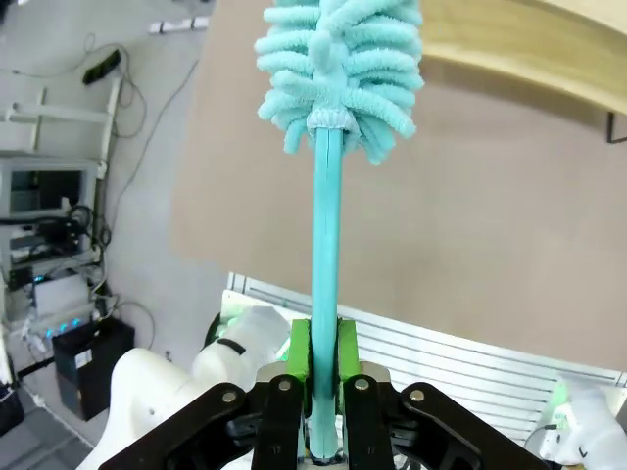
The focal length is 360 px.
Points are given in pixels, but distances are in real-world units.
d(the point at (244, 372), the point at (248, 117)): 461 mm.
camera-to-point at (503, 282) distance: 533 mm.
true distance the point at (255, 33) to the point at (63, 262): 1743 mm.
distance from camera to the point at (63, 262): 1623 mm.
the point at (587, 338) camera distance: 496 mm.
the point at (501, 360) z distance from camera: 684 mm.
